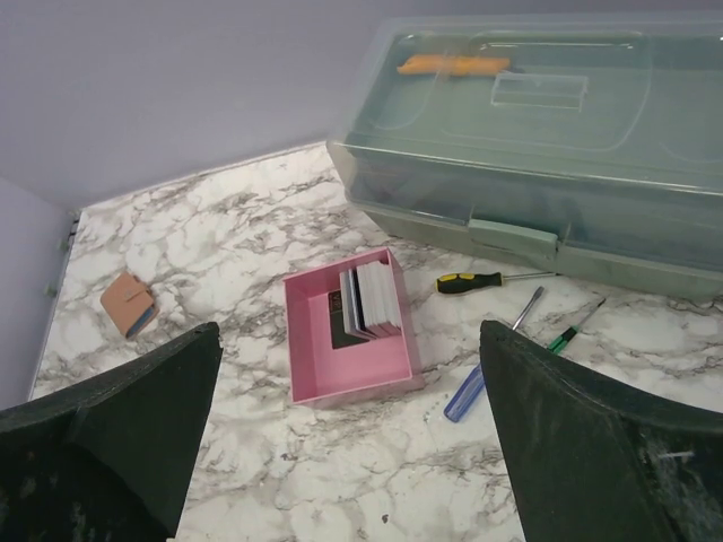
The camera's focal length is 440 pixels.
Q: Which one is more distant from the lens: the card holder at pixel x=127, y=304 or the pink tray at pixel x=316, y=367?
Options: the card holder | the pink tray
A: the card holder
Q: Which one is more distant from the lens: the large grey-green toolbox at pixel x=542, y=136 or the surface at x=73, y=294?
Options: the large grey-green toolbox at pixel x=542, y=136 | the surface at x=73, y=294
A: the surface at x=73, y=294
Q: Which one is more distant from the lens: the surface at x=336, y=305 or the surface at x=524, y=233?
Options: the surface at x=524, y=233 | the surface at x=336, y=305
A: the surface at x=336, y=305
Q: Which one is more distant from the lens: the surface at x=172, y=318 or the surface at x=288, y=282?
Options: the surface at x=288, y=282 | the surface at x=172, y=318
A: the surface at x=172, y=318
Q: Which one is more distant from the lens: the surface at x=260, y=62 or the surface at x=598, y=491?
Options: the surface at x=598, y=491 | the surface at x=260, y=62
A: the surface at x=260, y=62
